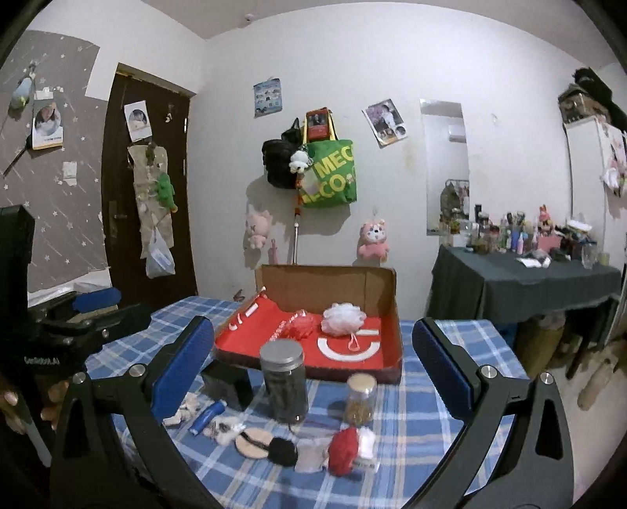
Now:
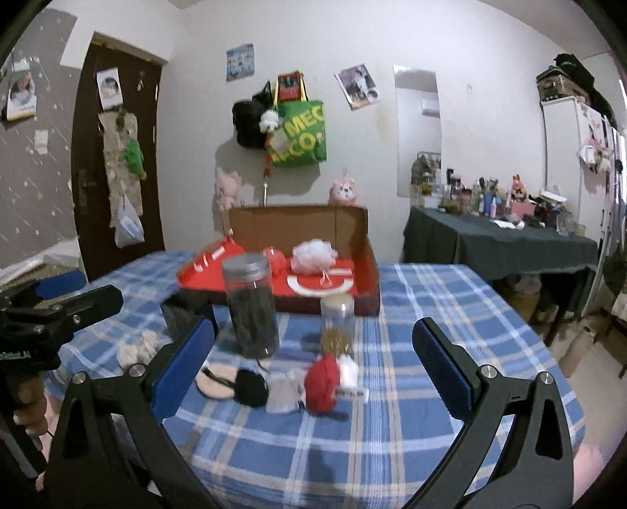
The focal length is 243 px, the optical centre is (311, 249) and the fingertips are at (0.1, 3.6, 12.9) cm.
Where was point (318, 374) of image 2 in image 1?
[340, 446]
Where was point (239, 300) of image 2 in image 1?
[275, 382]
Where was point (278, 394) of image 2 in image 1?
[305, 458]
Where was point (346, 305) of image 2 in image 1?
[369, 389]
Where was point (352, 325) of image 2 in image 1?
[373, 399]
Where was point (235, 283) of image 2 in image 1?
[273, 371]
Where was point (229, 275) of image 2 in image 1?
[267, 364]
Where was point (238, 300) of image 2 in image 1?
[274, 381]
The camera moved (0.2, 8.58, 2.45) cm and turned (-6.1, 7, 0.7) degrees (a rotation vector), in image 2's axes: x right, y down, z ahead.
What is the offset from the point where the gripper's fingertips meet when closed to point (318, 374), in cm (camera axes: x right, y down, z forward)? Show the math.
Match in image 1: (340, 446)
Lens distortion: too large to triangulate
Estimated depth ≈ 21.7 cm
Right of the camera ≈ 0.6 cm
Down from the camera ≈ 12.3 cm
From the fingertips = (right, down, depth) - fingertips = (0.6, 12.3, 21.7) - (0.1, 3.6, 12.9) = (0.5, 8.7, 8.8) cm
If I closed now, would that point be between the fingertips? no
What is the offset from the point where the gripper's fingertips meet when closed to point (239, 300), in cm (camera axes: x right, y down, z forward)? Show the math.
Match in image 1: (275, 382)
Lens distortion: too large to triangulate
Estimated depth ≈ 25.9 cm
Right of the camera ≈ -8.1 cm
Down from the camera ≈ 5.8 cm
From the fingertips = (right, down, depth) - fingertips = (-8.1, 5.8, 25.9) - (0.1, 3.6, 12.9) = (-8.2, 2.2, 13.0) cm
If I closed now, would that point be between the fingertips? no
